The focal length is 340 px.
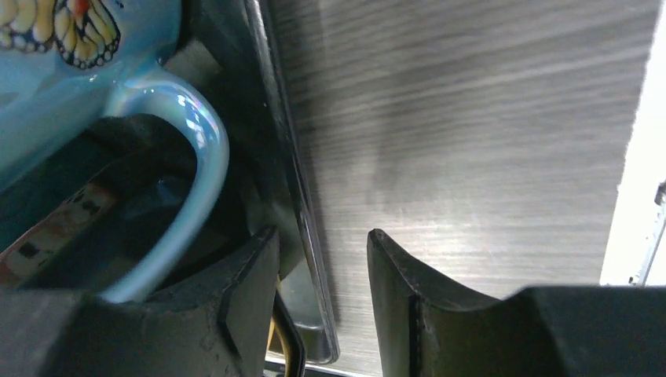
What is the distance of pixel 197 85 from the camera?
133mm

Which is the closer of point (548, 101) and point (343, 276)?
point (548, 101)

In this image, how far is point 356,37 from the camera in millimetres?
107

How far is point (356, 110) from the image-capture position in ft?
0.41

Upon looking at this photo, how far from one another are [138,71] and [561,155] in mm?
138

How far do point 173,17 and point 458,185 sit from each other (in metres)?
0.12

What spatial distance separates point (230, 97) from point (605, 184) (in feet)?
0.46

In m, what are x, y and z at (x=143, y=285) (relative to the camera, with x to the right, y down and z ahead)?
(-0.048, 0.024, 0.087)

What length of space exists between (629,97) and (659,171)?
3.2 cm

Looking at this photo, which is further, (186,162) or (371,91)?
(186,162)

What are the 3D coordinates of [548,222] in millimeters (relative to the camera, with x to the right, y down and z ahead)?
(89, 12, 136)

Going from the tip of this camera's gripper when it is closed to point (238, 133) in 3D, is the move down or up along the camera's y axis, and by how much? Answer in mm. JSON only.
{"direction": "up", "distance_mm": 43}

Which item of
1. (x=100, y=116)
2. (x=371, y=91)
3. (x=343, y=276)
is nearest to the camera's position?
(x=100, y=116)

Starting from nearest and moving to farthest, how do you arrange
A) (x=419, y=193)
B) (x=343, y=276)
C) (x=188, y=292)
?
(x=188, y=292) < (x=419, y=193) < (x=343, y=276)

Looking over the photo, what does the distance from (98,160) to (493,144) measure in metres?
0.18

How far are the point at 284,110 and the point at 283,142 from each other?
0.048 ft

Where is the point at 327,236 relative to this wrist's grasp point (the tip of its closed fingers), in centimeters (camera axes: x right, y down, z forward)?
(0.2, 0.6, 3.9)

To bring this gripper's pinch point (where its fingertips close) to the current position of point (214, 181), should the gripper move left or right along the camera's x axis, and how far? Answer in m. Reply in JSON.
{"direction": "left", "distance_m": 0.032}

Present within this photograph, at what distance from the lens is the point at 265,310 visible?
11.2 cm

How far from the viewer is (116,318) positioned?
3.9 cm

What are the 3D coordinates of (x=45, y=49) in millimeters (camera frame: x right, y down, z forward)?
(-61, -31, 72)

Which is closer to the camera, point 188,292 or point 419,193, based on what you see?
point 188,292

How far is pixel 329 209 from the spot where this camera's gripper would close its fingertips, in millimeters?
23

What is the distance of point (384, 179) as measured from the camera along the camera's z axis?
0.479 ft

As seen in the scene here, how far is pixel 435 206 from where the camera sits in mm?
148

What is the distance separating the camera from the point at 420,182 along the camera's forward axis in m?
0.14

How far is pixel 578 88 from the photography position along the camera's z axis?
99 mm
